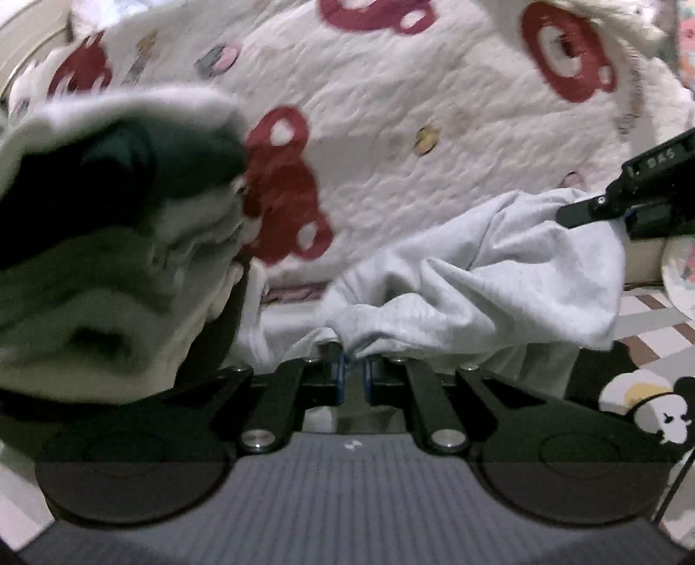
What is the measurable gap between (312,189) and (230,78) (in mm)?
223

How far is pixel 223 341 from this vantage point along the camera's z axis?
309 millimetres

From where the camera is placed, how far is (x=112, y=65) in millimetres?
399

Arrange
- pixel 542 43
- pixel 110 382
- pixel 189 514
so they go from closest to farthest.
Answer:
1. pixel 189 514
2. pixel 110 382
3. pixel 542 43

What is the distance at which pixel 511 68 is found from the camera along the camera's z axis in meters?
0.405

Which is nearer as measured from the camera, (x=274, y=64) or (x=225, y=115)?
(x=225, y=115)

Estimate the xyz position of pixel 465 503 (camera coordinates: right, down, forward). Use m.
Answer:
(0.019, 0.039, 0.041)

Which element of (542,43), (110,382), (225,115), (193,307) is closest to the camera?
(110,382)

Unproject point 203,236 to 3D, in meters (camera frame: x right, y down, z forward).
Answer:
(-0.111, -0.024, 0.231)

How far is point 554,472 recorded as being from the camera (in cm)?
4.2

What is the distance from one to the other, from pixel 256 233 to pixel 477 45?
0.472m

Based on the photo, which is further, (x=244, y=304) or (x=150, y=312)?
(x=244, y=304)

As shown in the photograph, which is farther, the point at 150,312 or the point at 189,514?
the point at 150,312

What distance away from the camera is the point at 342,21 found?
0.398 metres

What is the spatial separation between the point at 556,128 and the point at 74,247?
2.067 ft

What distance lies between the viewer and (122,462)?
0.043m

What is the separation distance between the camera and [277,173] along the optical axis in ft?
1.494

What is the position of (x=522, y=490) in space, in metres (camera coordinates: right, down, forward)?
(0.030, 0.039, 0.040)

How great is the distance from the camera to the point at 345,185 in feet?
1.547

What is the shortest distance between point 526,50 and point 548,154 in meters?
0.190

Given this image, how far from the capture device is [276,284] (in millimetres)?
520

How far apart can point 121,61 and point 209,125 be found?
430 mm

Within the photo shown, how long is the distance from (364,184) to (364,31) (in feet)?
0.816
